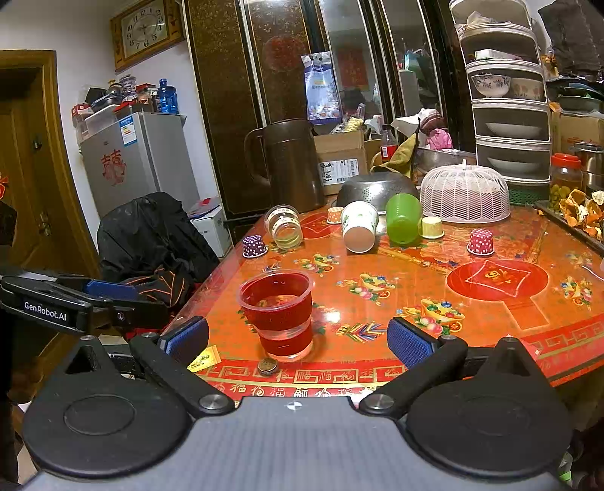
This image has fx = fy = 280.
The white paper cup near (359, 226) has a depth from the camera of 42 centimeters.
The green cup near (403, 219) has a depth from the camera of 42 centimeters.
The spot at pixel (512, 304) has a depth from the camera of 25 centimeters.
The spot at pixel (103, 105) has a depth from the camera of 116 centimeters.
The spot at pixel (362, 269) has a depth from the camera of 40 centimeters.
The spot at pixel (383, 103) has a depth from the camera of 112 centimeters.
